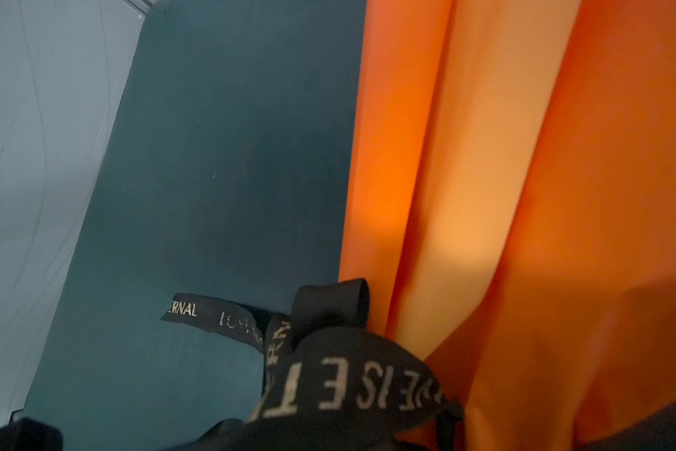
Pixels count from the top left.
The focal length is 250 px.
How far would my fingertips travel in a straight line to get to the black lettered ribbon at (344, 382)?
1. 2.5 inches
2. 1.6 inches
2
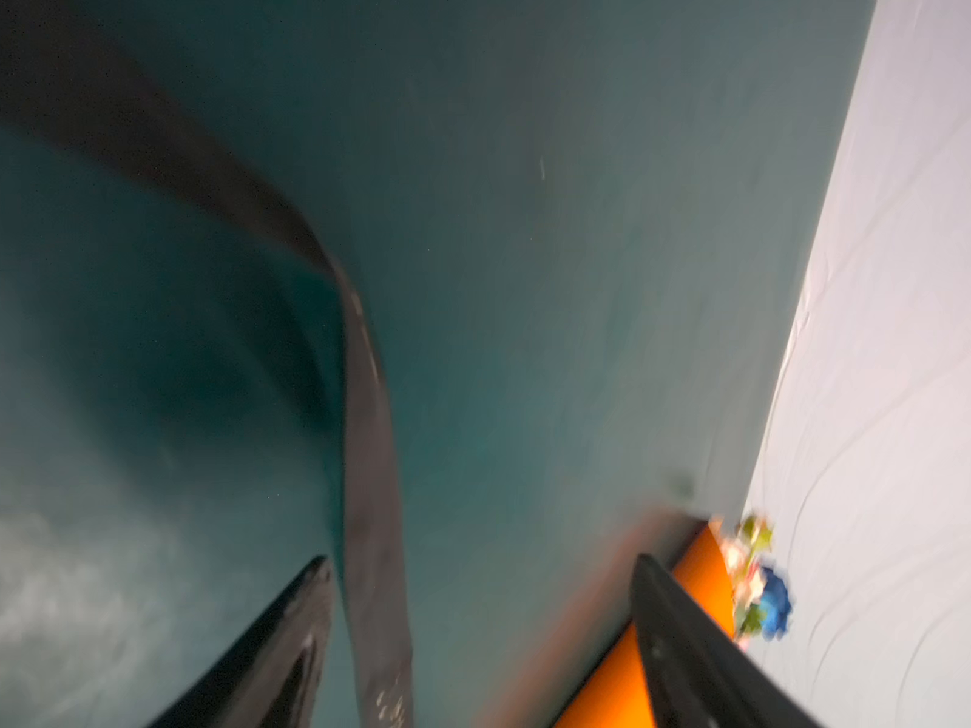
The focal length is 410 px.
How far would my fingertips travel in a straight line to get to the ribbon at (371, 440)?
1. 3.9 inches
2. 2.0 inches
2
